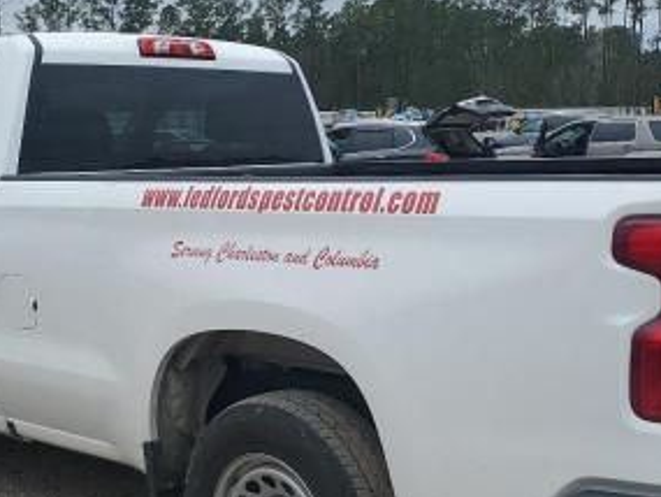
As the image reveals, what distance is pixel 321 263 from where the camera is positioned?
351 centimetres

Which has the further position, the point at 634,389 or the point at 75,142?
the point at 75,142

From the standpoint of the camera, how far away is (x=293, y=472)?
3638mm

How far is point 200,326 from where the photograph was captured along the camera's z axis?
388 cm

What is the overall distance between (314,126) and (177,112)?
0.80 metres

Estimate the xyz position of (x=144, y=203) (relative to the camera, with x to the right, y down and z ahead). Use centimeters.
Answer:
(-63, -15, 408)

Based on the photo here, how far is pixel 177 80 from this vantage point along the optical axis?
540 cm

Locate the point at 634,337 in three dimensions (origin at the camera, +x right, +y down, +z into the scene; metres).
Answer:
(0.71, 0.21, 2.85)

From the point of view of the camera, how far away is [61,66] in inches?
196

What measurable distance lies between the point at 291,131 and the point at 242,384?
1819 mm

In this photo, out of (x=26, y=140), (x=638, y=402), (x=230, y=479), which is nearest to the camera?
(x=638, y=402)

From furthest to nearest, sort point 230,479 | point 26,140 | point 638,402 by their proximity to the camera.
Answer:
point 26,140, point 230,479, point 638,402

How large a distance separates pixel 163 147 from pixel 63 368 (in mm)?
1254

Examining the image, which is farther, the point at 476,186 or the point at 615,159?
the point at 615,159

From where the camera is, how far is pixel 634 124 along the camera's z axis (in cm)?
2492

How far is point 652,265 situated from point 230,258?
142cm

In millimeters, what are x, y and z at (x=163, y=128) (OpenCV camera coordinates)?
(-728, -516, 5294)

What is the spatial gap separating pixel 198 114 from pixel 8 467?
6.92 feet

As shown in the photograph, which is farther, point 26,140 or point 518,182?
point 26,140

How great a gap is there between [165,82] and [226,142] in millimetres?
380

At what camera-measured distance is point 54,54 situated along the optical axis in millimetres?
4985

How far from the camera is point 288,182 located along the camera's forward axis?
3.67 metres

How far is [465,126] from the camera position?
36.5 ft
